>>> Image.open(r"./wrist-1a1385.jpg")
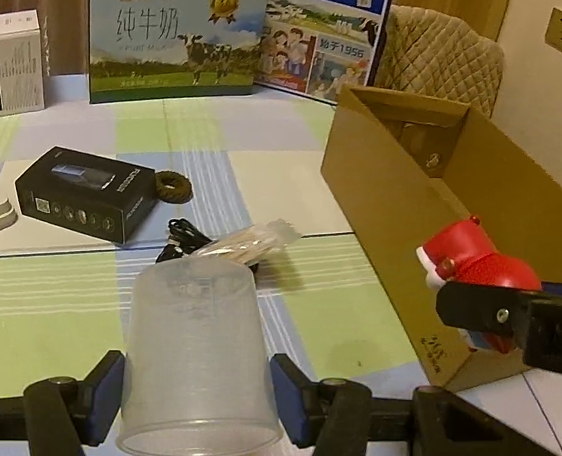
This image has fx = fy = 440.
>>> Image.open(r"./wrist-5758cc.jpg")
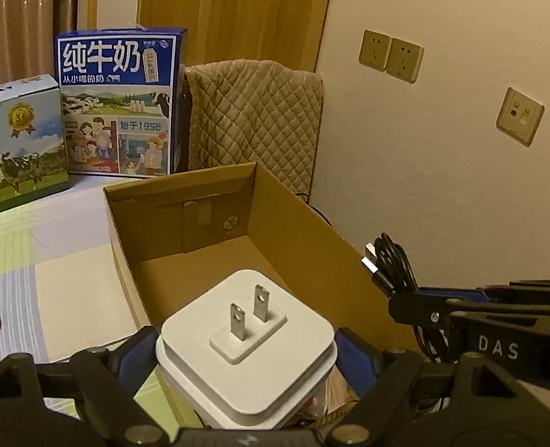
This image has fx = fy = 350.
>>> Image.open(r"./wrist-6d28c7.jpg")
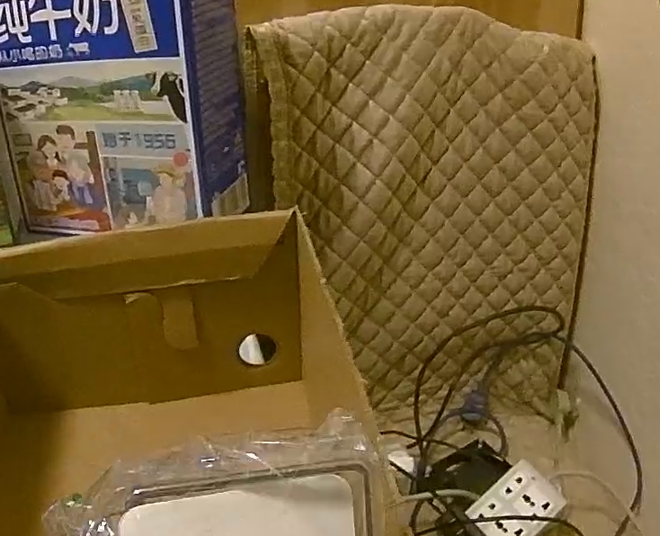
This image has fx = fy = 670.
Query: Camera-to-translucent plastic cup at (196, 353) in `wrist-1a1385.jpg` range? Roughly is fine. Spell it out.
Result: five inches
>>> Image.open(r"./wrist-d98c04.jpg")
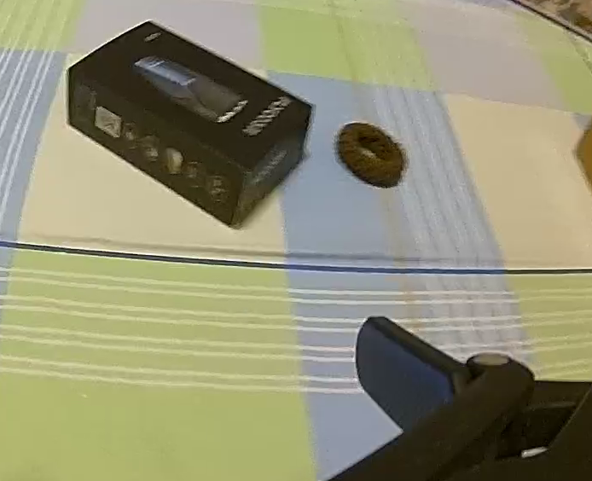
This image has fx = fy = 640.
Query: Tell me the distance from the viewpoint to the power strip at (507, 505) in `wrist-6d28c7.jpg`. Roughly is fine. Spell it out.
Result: twenty-six inches
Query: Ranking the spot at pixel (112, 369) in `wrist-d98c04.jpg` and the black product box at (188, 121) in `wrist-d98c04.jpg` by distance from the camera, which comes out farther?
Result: the black product box at (188, 121) in `wrist-d98c04.jpg`
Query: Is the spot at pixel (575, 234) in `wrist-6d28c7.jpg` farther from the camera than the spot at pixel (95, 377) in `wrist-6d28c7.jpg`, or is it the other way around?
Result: the spot at pixel (575, 234) in `wrist-6d28c7.jpg`
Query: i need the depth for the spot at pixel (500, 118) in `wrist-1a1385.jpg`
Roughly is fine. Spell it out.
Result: forty inches
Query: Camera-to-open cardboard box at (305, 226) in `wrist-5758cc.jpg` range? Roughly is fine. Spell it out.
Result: seventeen inches
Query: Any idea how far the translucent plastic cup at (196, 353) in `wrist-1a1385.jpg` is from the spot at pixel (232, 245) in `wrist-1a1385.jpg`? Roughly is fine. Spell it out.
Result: ten inches
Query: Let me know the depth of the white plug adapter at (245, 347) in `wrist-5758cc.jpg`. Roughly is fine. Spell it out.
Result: five inches
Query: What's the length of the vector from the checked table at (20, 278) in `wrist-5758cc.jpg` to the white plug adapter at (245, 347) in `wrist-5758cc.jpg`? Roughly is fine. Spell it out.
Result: seventeen inches
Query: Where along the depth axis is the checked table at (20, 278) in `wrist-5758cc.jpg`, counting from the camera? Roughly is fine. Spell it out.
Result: fifteen inches
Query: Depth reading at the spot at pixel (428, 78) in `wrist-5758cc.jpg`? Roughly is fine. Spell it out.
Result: twenty-seven inches
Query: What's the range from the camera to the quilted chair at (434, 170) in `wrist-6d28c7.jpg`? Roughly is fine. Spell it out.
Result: twenty-nine inches
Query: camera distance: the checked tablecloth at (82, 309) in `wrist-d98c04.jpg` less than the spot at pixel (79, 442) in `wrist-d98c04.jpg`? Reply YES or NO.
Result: NO
